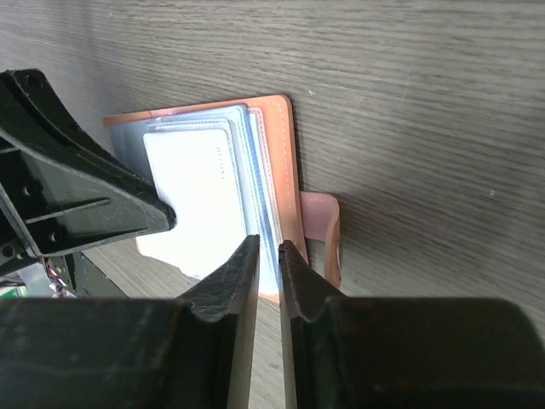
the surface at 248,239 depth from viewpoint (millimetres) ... 140
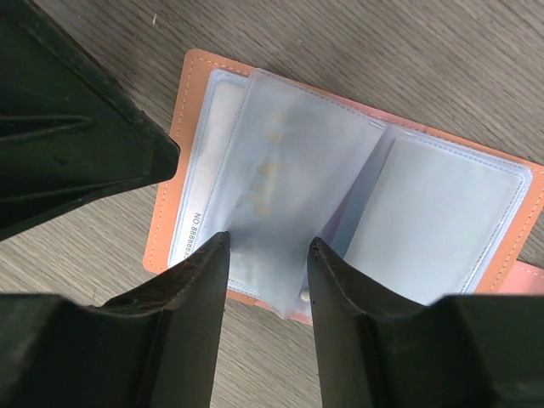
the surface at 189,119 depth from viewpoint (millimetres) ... 141
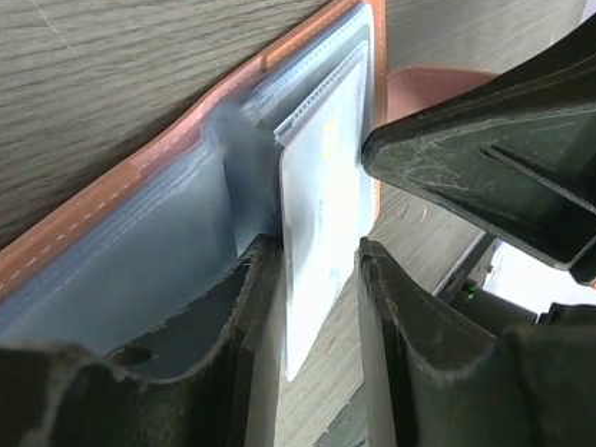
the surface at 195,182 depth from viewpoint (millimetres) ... 126
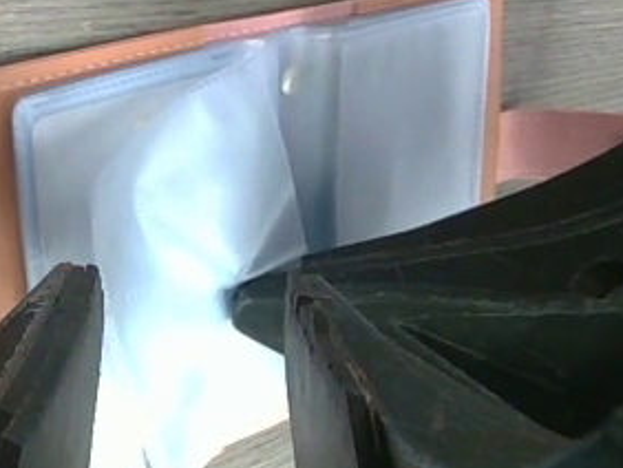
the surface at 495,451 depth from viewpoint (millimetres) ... 75
